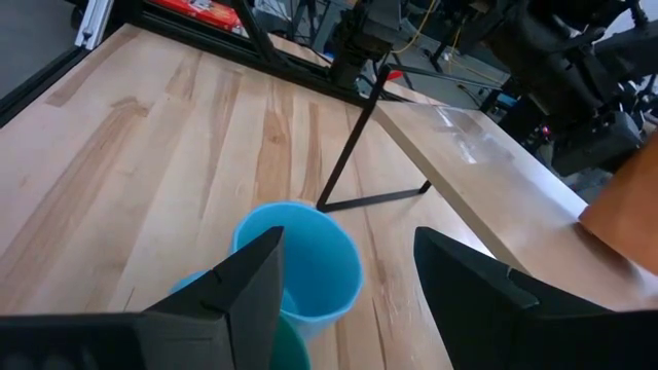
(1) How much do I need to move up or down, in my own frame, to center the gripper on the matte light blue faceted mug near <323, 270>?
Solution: down by 9.2 centimeters
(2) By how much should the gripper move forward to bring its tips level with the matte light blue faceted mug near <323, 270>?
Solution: about 11.4 centimeters
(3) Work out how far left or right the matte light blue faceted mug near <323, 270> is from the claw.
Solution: left by 1.4 centimeters
